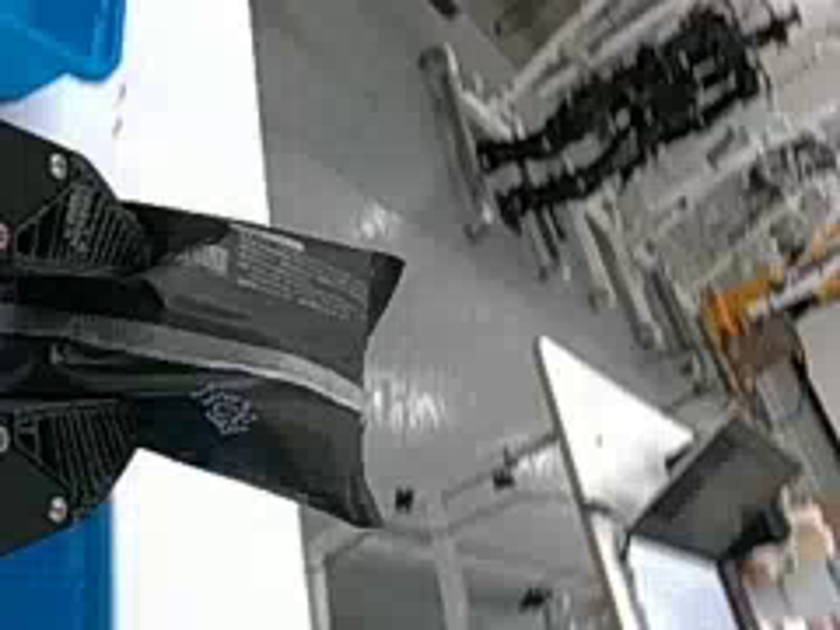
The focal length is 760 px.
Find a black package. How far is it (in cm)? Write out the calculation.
Pixel: (222, 337)
Edge pixels: (154, 448), (212, 217)
Size in the image = √((212 - 154)² + (448 - 217)²) = 238 px
True size ≈ 5.3 cm
Distance from the camera = focal length × true size / size in the image = 760 × 5.3 / 238 = 16.9 cm
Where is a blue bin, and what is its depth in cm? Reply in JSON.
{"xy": [26, 36], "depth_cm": 38.6}
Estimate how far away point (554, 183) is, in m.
3.297
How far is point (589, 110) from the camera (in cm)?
297.9
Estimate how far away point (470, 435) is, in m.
2.354
